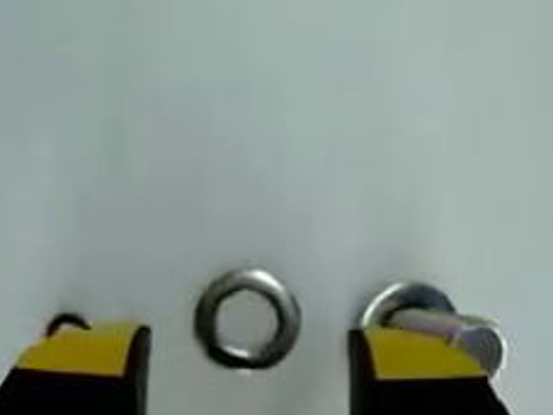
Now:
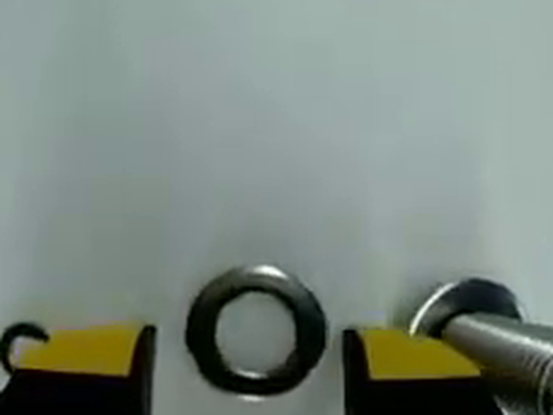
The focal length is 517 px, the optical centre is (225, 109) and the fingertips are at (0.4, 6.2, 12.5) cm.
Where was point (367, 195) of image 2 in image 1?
[335, 217]
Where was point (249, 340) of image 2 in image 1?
[240, 326]
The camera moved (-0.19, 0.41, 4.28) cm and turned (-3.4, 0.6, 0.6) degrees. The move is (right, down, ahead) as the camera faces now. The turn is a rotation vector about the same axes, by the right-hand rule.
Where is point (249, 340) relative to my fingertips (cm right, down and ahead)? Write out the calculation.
In image 1: (240, 326)
Lens distortion: large, but it has little effect on this depth
Without the rotation = (240, 326) rotated by (3.4, -0.6, -0.6) degrees = (236, 291)
Disparity in y = 291 − 340 = -49 px
Pixels from centre = 291 − 109 = 182 px
Depth = (focal length × move down − pixels from centre × move ahead) / disparity = (517 × 0.41 − 182 × 4.28) / (-49) = (211.97 − 778.96) / (-49) = -566.99 / (-49) = 11.6 cm
Right of the camera ≈ 0.6 cm
Down from the camera ≈ 5.6 cm
From the fingertips = (right, down, depth) − fingertips = (0.6, 5.6, 11.6) − (0.4, 6.2, 12.5) = (0.2, -0.6, -0.9) cm
Would closing now pinch that exact spot? yes
